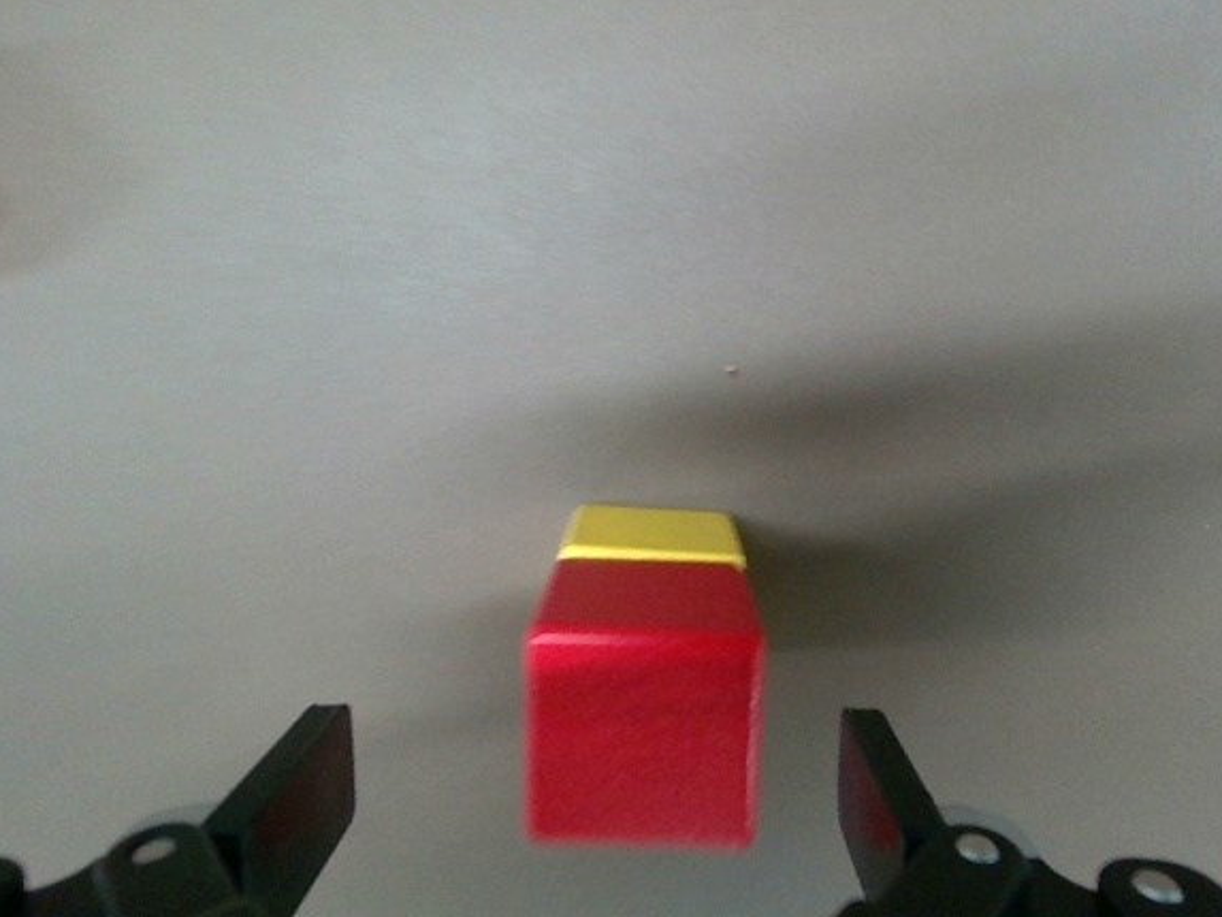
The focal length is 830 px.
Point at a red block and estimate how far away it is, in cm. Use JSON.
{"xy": [647, 726], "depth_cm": 17.9}
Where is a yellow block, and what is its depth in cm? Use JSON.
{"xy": [651, 536], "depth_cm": 23.6}
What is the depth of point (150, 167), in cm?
24.9
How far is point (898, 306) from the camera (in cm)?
25.4
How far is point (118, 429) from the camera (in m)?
0.261
